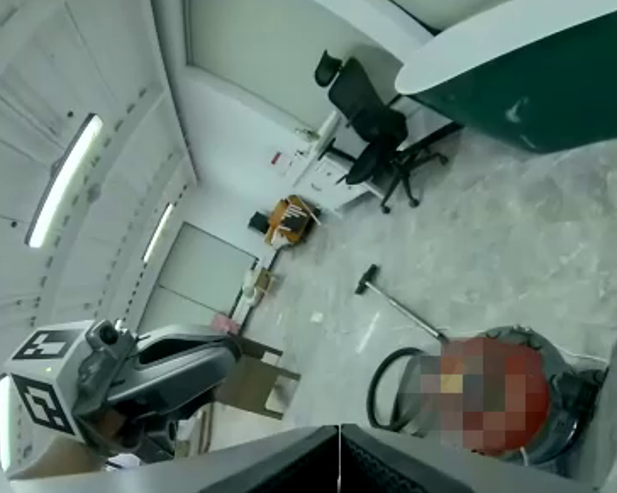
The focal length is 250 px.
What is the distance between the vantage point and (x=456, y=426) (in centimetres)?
35.9

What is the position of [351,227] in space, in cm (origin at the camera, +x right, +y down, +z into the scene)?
(45.9, -20.7, 274.5)

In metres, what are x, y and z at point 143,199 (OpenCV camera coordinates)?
(-2.737, -0.870, 4.013)

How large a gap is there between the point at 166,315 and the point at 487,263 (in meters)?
6.392

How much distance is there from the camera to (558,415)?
25.4cm

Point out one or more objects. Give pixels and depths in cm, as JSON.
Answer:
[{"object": "vacuum cleaner", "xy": [495, 392], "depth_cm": 33.0}]

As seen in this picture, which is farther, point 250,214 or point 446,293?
point 250,214

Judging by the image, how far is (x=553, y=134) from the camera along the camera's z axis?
808 mm

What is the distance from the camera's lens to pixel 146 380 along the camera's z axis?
0.514 ft

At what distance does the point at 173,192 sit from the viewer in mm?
5209

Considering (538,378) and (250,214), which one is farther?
(250,214)

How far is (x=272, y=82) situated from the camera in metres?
2.542

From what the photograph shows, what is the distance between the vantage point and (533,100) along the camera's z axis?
0.738 m

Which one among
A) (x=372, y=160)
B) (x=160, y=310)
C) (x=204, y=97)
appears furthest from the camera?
(x=160, y=310)

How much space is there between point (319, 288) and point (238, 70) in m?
2.505

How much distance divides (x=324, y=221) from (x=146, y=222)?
2.966m

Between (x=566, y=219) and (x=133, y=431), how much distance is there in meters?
1.295

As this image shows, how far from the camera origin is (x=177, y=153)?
4392 millimetres
